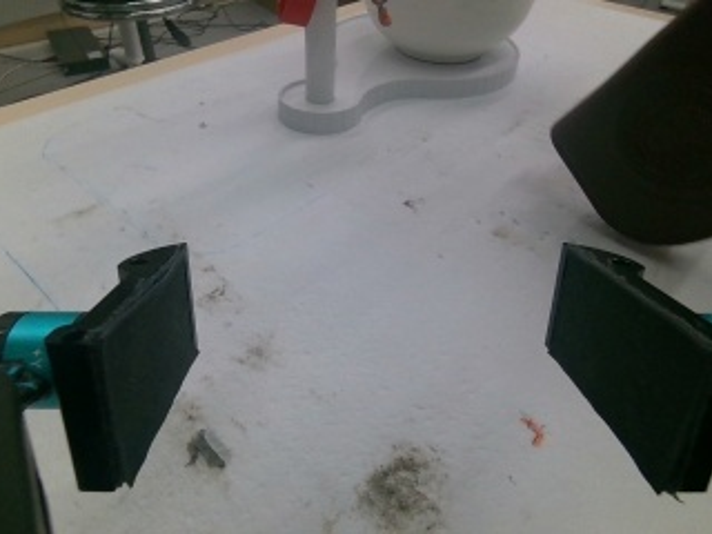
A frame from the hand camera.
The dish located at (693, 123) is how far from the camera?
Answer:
About 211 millimeters
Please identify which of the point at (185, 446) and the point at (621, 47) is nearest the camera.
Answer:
The point at (185, 446)
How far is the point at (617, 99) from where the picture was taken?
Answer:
About 227 millimeters
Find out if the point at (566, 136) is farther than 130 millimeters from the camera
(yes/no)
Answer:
Yes
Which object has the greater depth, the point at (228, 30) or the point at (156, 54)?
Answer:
The point at (228, 30)
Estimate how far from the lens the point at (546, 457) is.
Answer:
About 170 millimeters
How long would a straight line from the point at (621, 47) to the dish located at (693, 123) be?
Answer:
About 349 millimeters
